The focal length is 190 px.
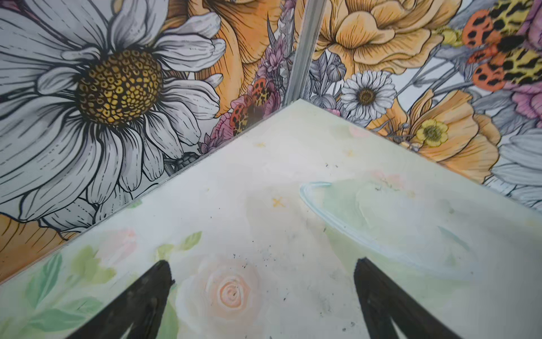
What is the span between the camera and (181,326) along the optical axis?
18.9 centimetres

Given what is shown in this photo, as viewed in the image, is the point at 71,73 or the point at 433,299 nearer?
the point at 71,73

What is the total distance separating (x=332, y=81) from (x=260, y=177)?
369 millimetres

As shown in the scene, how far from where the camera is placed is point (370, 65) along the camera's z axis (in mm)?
462

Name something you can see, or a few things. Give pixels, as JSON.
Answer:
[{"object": "clear plastic dish", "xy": [381, 223]}]

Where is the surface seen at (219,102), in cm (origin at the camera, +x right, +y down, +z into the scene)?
(-8.9, -11.2, 37.8)

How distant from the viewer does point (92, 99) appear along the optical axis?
21.7 centimetres

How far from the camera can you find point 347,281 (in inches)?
9.32

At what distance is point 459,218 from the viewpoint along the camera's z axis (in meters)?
0.332

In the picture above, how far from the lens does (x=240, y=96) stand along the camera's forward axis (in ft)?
1.380

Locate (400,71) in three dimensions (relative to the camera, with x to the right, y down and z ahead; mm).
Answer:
(311, -194, 433)

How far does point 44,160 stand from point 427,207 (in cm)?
55.3

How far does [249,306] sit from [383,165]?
36.2cm

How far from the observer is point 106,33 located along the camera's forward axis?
20.0 cm

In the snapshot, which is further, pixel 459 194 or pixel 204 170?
pixel 459 194

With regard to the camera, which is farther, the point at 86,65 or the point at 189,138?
the point at 189,138

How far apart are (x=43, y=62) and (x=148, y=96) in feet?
0.325

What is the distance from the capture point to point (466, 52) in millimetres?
360
